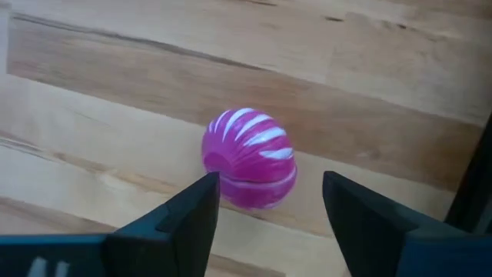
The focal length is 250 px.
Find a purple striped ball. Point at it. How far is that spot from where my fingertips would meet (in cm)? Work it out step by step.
Where the fingertips would meet: at (274, 183), depth ≈ 10.9 cm
Purple striped ball: at (250, 157), depth ≈ 11.5 cm
Forward = object depth - fingertip depth = 11.5 - 10.9 = 0.6 cm
Right of the fingertips ≈ -1.1 cm
Down from the fingertips ≈ -1.1 cm
Total distance = √(forward² + right² + down²) = √(0.6² + (-1.1)² + (-1.1)²) = 1.7 cm
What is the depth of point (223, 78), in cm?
15.5
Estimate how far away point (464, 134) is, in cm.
14.9
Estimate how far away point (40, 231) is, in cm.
18.6
